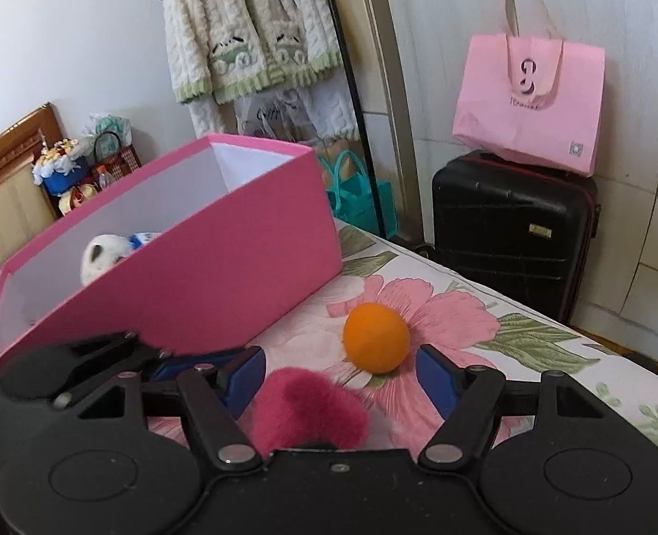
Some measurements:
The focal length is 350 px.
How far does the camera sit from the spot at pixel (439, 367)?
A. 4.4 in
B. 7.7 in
A
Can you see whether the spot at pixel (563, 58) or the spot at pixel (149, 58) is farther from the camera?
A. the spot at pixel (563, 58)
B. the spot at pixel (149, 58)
B
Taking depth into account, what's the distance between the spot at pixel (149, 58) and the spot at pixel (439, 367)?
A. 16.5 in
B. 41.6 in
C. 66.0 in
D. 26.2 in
C
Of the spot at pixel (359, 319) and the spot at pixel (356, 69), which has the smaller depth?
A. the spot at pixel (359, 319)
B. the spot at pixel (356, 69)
A
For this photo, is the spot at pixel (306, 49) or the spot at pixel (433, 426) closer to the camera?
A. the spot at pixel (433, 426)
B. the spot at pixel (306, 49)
A
